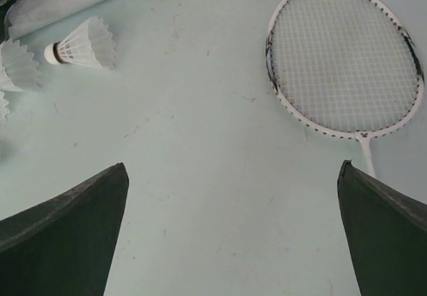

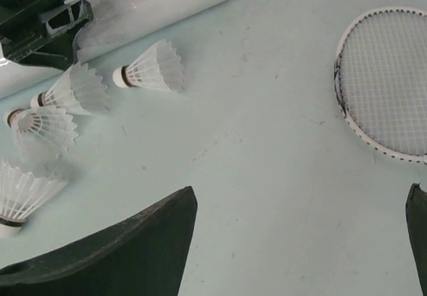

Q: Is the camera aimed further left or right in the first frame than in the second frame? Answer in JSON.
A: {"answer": "right"}
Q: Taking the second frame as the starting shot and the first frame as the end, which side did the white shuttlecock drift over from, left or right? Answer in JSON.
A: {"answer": "right"}
